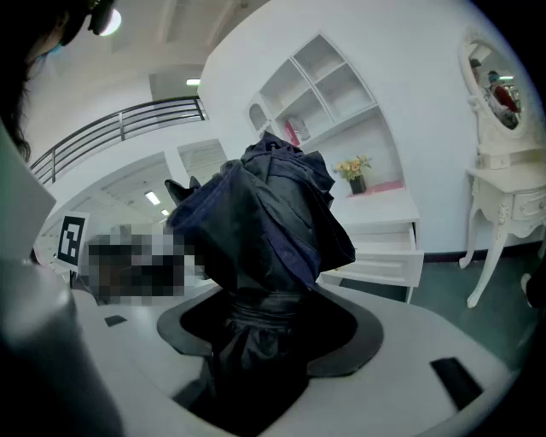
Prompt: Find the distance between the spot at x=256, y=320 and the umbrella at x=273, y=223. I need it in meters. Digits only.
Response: 0.067

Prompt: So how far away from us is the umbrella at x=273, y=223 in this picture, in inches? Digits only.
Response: 3.3

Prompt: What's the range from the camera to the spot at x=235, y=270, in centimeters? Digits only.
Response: 7.8

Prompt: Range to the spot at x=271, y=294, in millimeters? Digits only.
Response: 78

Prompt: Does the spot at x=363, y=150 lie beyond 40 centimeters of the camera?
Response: Yes

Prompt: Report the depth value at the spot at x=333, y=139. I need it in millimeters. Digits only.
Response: 911

